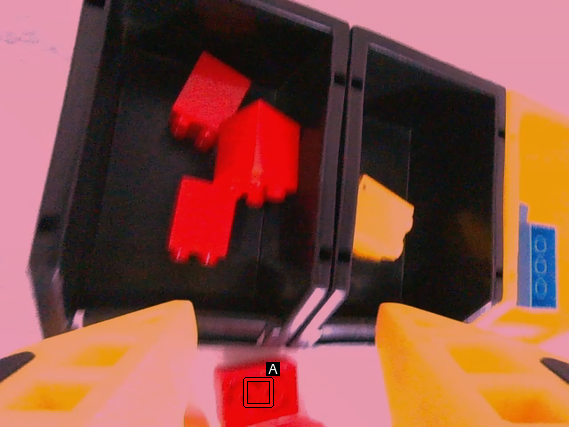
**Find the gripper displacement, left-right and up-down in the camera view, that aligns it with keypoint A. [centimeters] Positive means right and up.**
-1.7, -12.2

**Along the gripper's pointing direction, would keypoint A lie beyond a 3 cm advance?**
yes

